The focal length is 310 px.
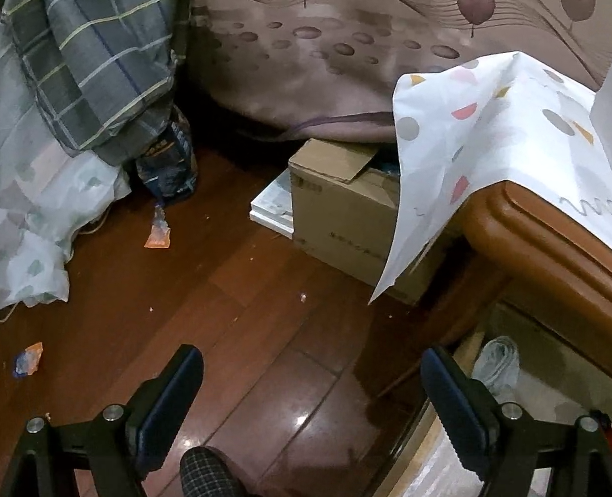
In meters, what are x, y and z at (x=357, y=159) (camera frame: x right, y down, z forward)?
(0.088, -0.154, 0.513)

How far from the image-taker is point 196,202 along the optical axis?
790 millimetres

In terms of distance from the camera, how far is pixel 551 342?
10.98 inches

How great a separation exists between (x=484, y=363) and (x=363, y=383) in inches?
13.02

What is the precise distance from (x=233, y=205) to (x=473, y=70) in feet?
2.060

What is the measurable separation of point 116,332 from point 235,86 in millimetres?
613

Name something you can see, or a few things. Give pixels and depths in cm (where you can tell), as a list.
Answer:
- open drawer [414, 484]
- cardboard box [344, 204]: 49.9 cm
- dotted cloth [489, 144]: 15.5 cm
- grey-white rolled cloth [499, 364]: 21.7 cm

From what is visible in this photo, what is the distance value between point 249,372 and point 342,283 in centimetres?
26.3

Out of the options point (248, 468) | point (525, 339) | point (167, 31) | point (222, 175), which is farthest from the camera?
point (222, 175)

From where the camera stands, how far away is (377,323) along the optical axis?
586mm

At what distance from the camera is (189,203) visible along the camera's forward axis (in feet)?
2.591

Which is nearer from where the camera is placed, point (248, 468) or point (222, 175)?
point (248, 468)

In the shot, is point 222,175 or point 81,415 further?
point 222,175

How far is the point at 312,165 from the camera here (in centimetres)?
50.1

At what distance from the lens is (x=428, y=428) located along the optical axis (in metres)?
0.191

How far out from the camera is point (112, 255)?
690mm

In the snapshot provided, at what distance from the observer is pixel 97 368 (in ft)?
1.692

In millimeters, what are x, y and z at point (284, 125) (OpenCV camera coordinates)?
(-46, -259, 614)
